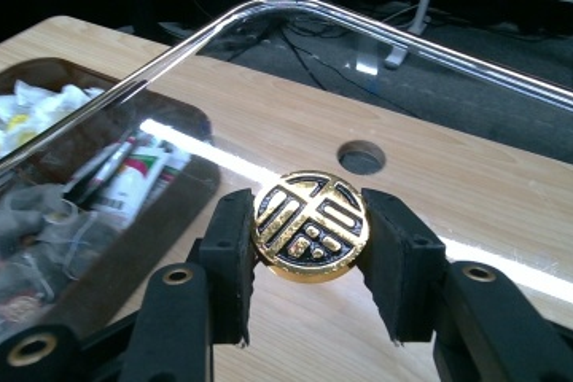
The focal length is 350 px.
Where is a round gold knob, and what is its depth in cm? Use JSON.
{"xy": [311, 223], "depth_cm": 9.1}
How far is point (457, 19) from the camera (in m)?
1.772
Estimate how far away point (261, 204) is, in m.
0.095
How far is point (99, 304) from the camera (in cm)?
23.8
